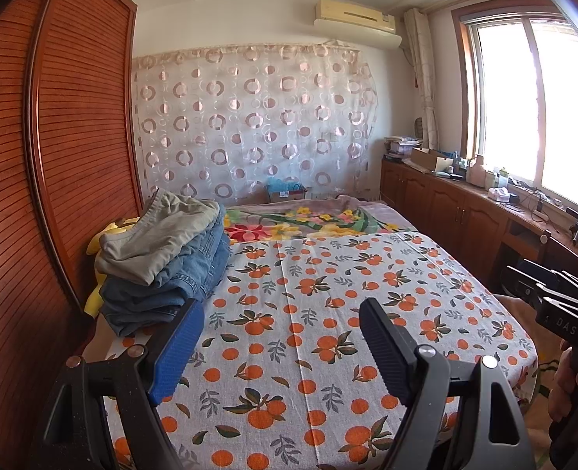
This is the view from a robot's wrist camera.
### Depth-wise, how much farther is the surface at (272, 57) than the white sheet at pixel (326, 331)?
1.37m

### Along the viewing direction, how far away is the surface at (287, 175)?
2.16m

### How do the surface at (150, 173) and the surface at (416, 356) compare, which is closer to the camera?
The surface at (416, 356)

